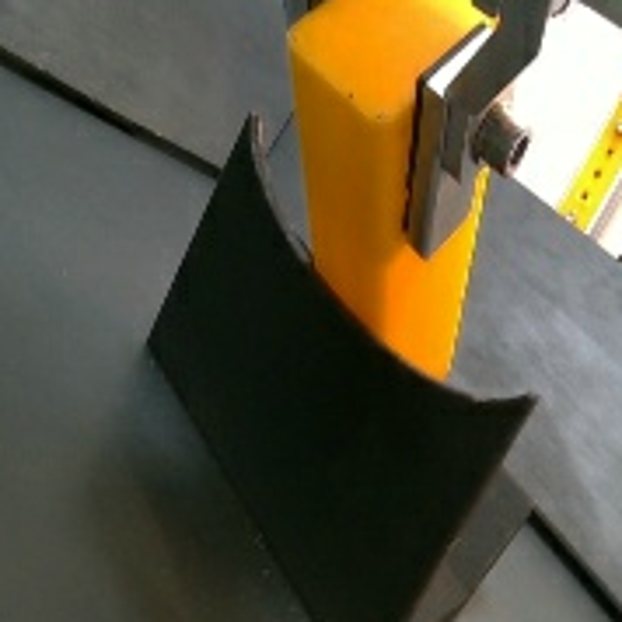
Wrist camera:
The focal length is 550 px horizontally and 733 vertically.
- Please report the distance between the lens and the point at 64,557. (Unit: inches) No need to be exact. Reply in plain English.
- I'd estimate 5 inches.
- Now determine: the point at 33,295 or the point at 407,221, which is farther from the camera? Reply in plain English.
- My answer is the point at 33,295.
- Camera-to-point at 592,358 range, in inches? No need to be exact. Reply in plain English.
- I'd say 15 inches.
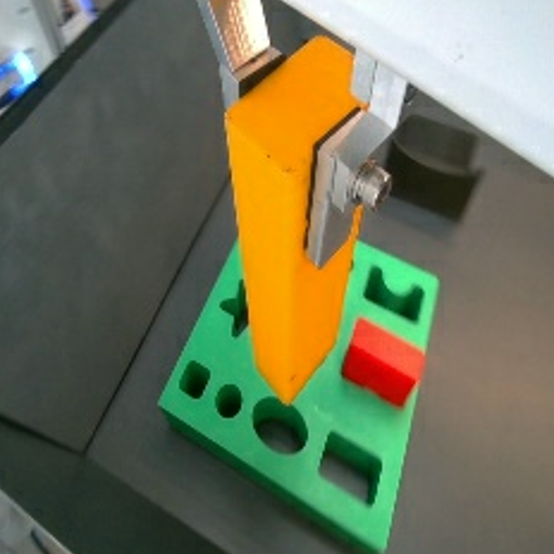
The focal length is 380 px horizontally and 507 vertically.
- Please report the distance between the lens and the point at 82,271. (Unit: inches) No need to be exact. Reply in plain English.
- I'd estimate 16 inches.
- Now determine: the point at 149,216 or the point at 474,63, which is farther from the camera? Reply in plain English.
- My answer is the point at 149,216.
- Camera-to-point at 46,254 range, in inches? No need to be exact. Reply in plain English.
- I'd say 15 inches.
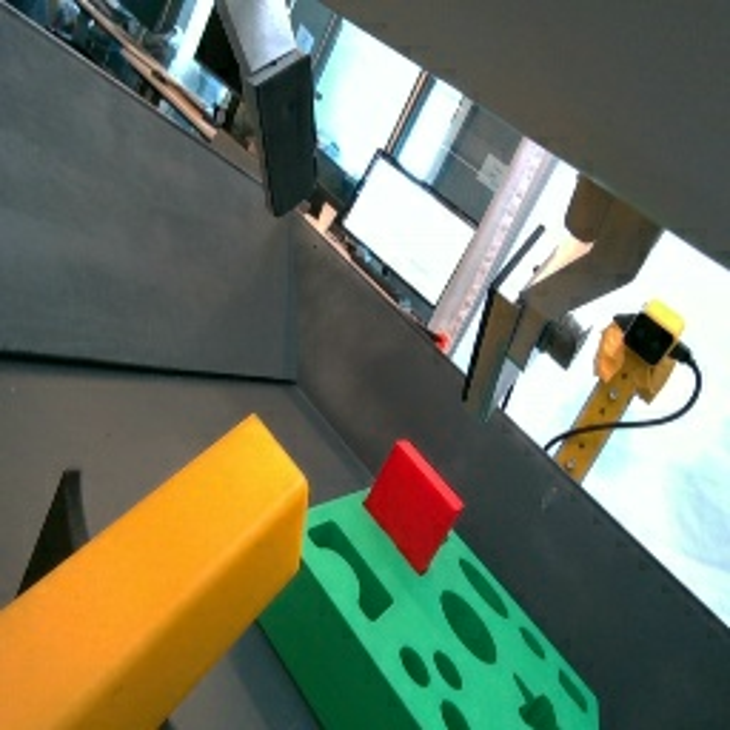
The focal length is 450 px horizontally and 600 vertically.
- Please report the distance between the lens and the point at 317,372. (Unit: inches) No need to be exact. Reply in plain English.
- I'd estimate 24 inches.
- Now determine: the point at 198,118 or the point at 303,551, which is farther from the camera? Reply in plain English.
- My answer is the point at 198,118.
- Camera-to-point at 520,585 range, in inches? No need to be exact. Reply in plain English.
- I'd say 19 inches.
